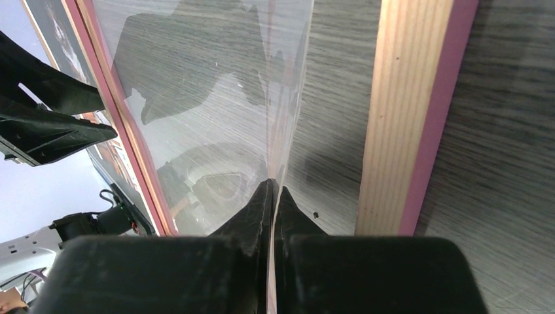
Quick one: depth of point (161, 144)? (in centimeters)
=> ~28.7 cm
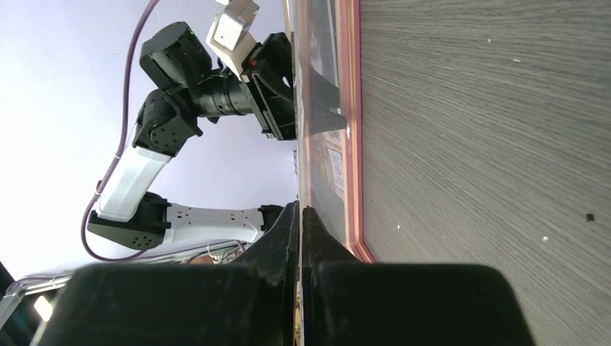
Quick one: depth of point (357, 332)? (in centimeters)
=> ~2.9 cm
